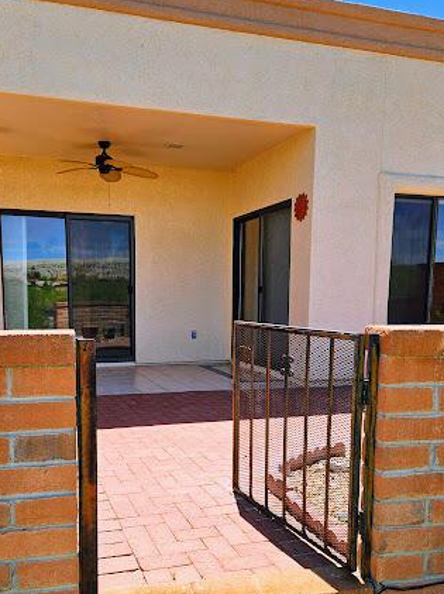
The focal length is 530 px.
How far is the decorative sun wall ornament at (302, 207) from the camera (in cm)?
591.0
